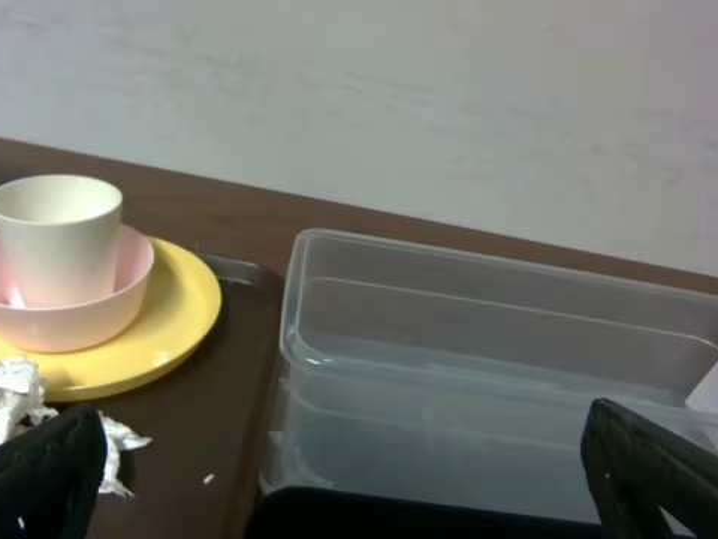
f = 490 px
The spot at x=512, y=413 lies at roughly 24 cm from the camera.
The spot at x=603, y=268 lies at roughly 60 cm from the camera.
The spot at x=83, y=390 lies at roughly 27 cm from the camera.
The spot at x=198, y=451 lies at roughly 27 cm from the camera.
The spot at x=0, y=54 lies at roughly 53 cm from the camera.
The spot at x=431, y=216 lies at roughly 61 cm from the camera.
